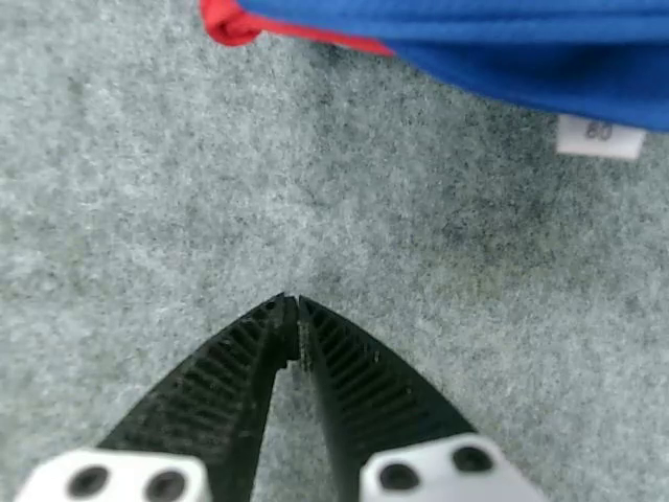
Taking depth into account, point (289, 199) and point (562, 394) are 10.4cm apart.
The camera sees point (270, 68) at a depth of 13.9cm.
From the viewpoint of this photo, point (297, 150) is 14.0cm away.
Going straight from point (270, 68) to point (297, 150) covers 2.5cm.
